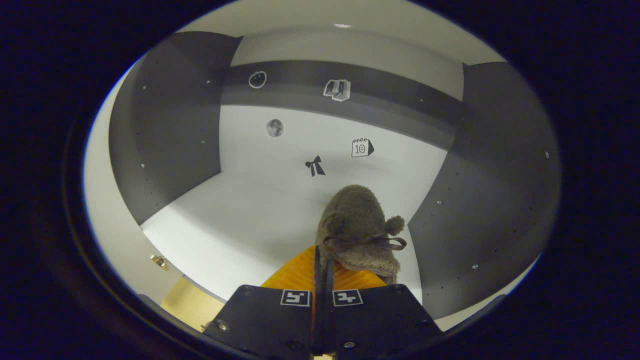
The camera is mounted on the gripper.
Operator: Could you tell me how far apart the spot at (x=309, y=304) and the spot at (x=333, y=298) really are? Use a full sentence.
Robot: As the crow flies, the spot at (x=309, y=304) to the spot at (x=333, y=298) is 1.3 cm.
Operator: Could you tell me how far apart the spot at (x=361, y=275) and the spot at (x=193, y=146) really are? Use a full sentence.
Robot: As the crow flies, the spot at (x=361, y=275) to the spot at (x=193, y=146) is 37.7 cm.
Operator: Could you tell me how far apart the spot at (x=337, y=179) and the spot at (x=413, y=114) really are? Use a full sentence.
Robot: As the crow flies, the spot at (x=337, y=179) to the spot at (x=413, y=114) is 20.1 cm.
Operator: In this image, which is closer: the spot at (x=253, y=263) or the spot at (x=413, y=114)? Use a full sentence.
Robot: The spot at (x=253, y=263) and the spot at (x=413, y=114) differ in depth, and the closer of them is the spot at (x=253, y=263).
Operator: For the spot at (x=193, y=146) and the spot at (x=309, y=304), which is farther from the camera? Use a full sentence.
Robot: Of the spot at (x=193, y=146) and the spot at (x=309, y=304), the one sitting further away is the spot at (x=193, y=146).
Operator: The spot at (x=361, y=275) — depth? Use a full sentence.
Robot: The distance from the camera to the spot at (x=361, y=275) is 9.2 cm.
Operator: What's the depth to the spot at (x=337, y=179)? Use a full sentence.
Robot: The distance from the camera to the spot at (x=337, y=179) comes out to 31.2 cm.
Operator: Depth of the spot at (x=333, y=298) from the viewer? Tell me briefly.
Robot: The depth of the spot at (x=333, y=298) is 6.2 cm.
